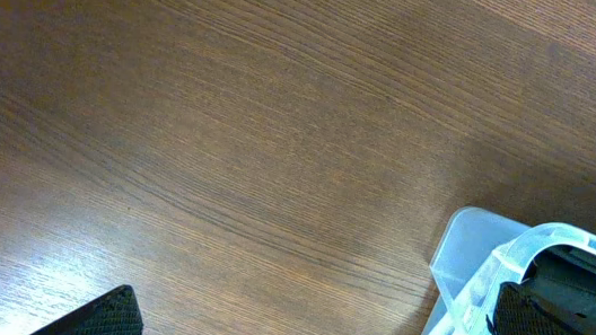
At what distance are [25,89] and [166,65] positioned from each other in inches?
5.03

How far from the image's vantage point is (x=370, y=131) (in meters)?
0.320

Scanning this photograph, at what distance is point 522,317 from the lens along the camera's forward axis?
0.260 ft

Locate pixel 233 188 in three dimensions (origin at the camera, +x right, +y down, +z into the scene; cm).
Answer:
(-5.8, 1.9, 33.5)

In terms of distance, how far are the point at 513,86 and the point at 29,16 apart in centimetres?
42.0

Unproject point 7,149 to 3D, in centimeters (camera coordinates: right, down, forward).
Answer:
(-26.1, -1.6, 34.4)

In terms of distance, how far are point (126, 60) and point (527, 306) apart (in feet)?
1.120

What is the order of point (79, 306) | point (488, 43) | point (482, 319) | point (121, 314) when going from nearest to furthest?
point (121, 314), point (482, 319), point (488, 43), point (79, 306)

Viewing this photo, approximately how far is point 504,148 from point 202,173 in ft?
0.885

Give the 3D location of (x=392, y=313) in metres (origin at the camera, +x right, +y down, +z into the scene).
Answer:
(0.090, 0.138, 0.340)

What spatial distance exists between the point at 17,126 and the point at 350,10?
31.1 cm

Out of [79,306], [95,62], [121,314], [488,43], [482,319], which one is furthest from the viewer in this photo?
[79,306]

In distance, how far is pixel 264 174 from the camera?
33.1cm

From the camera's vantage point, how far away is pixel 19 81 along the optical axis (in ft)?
1.099

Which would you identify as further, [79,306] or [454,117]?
[79,306]

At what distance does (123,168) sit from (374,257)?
9.52 inches

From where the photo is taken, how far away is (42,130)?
339mm

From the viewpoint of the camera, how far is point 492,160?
12.44 inches

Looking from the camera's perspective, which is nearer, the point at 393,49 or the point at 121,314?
the point at 121,314

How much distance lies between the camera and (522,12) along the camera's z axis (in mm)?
299

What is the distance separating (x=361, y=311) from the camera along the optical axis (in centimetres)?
34.2

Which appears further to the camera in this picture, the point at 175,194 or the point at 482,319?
the point at 175,194

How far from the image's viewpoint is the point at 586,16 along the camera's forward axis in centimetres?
29.6
